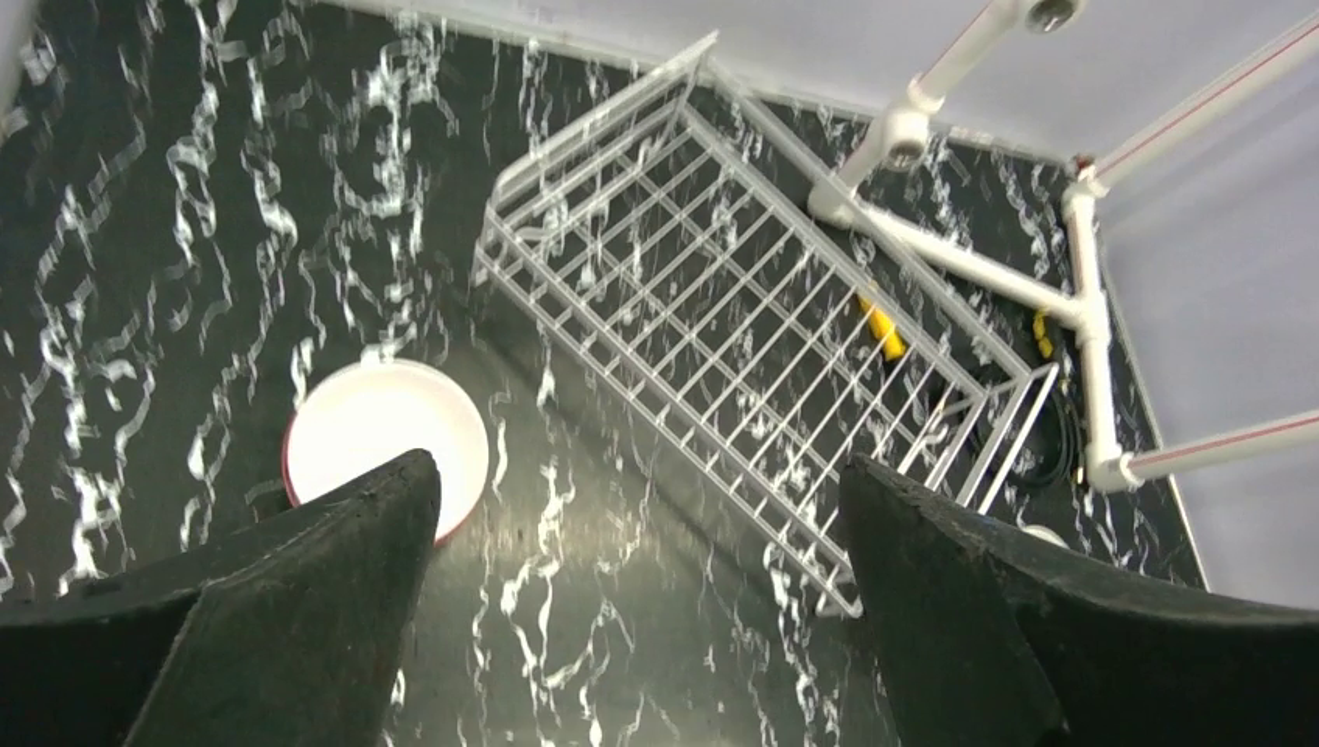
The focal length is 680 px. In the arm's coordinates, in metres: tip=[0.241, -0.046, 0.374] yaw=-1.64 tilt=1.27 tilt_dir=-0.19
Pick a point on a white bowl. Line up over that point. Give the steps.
White bowl: at (386, 408)
Going straight down, the gripper lands at: (451, 584)
Error right in the image ≈ -0.057 m
Error up in the image ≈ 0.093 m
Image right, in the arm's axes = (cos(yaw), sin(yaw)) = (cos(-1.64), sin(-1.64)) = (-0.069, -0.998)
Image up, in the arm's axes = (-sin(yaw), cos(yaw)) = (0.998, -0.069)
Move = error right × image right + error up × image up = -0.057 × (-0.069, -0.998) + 0.093 × (0.998, -0.069) = (0.097, 0.050) m
Target = tip + move = (0.241, -0.046) + (0.097, 0.050) = (0.338, 0.004) m
Length of the move = √(0.097² + 0.050²) = 0.109 m
Lined up before moving (within 0.02 m)? 0.109 ≥ 0.02, so no
